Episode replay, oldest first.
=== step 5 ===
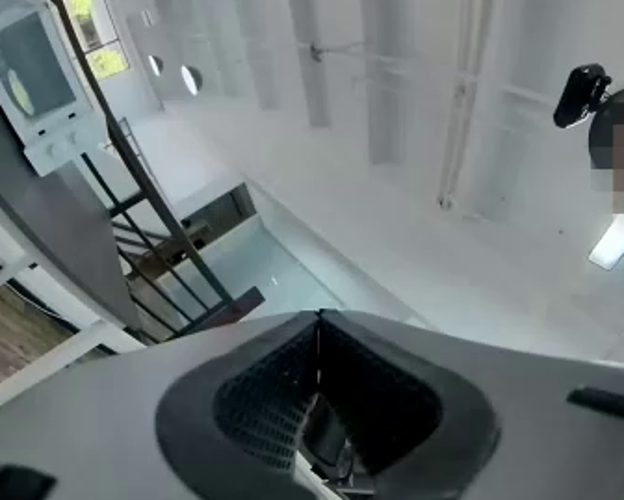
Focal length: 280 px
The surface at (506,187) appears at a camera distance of 7.9 ft.
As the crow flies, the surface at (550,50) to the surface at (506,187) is 4.4 ft.
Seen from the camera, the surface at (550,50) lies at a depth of 4.3 ft.
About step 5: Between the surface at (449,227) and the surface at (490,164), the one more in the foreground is the surface at (490,164).
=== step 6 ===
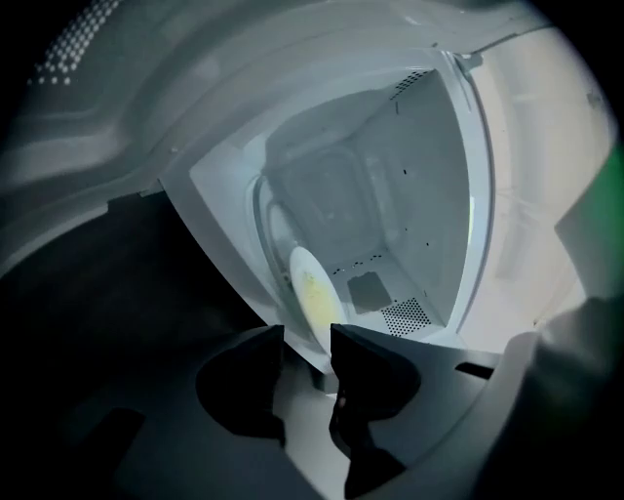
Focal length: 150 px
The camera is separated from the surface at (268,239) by 0.5 ft.
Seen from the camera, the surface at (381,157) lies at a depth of 0.7 ft.
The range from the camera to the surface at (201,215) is 0.3 ft.
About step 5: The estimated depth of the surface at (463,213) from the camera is 9.9 ft.
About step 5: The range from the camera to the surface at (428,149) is 9.6 ft.
